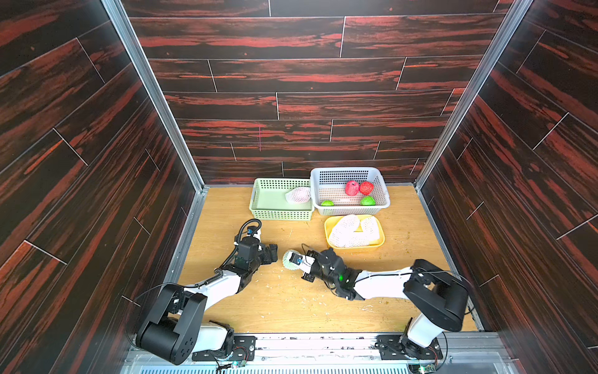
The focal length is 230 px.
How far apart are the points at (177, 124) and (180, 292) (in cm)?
78.0
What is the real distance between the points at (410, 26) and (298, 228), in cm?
82.1
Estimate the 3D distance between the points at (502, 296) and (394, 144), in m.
0.693
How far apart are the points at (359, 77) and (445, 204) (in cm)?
67.7
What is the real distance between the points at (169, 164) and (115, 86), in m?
0.344
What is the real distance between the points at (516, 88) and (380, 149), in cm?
47.9
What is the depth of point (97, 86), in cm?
64.0
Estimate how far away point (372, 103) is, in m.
0.901
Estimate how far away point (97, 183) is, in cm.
63.1
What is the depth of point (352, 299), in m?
0.653
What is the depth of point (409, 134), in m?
1.017
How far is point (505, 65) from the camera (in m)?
0.746
